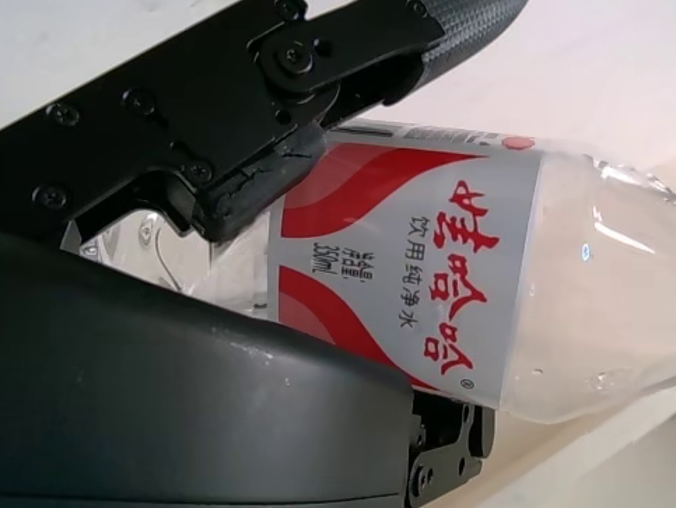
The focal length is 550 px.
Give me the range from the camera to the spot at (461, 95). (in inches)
13.9 in
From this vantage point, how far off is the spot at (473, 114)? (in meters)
0.376 m
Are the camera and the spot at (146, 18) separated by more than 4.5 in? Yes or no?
Yes
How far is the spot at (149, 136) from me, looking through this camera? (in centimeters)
7.6 cm
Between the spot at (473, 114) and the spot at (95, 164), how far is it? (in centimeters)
33.9 cm
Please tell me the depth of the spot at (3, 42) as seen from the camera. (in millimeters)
207 mm
